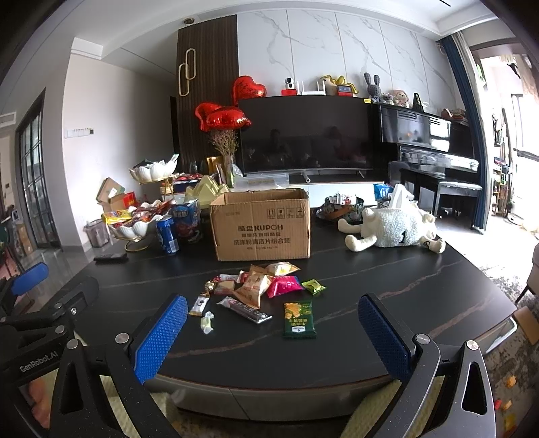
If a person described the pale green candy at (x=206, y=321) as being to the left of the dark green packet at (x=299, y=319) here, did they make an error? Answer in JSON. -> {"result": "no"}
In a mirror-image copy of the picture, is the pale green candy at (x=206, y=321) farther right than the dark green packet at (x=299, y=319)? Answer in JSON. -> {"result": "yes"}
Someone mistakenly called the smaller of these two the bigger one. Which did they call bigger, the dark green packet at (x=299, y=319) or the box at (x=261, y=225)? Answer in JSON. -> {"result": "the dark green packet"}
